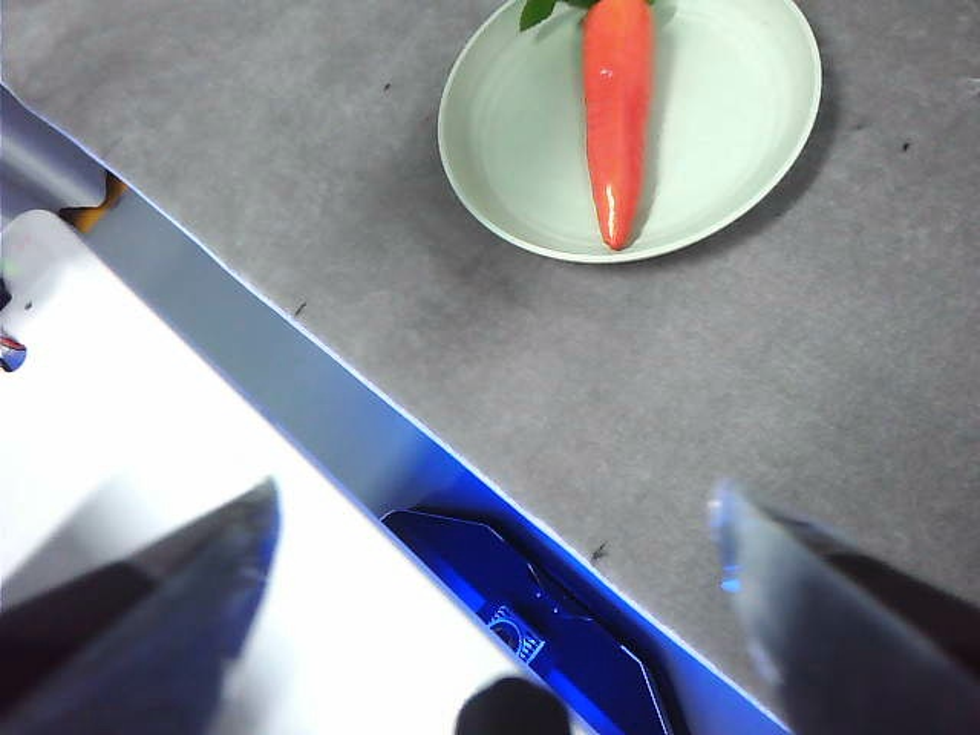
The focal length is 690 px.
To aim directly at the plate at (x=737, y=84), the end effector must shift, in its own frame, up.
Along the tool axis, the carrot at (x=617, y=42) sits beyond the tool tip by 27.7 centimeters.
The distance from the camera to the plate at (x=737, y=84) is 36.9 centimeters.
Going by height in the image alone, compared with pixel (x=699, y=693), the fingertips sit higher.
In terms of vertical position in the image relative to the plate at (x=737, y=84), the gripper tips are further down.
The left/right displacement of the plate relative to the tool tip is 12.6 centimeters right.
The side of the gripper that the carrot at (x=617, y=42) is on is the right.
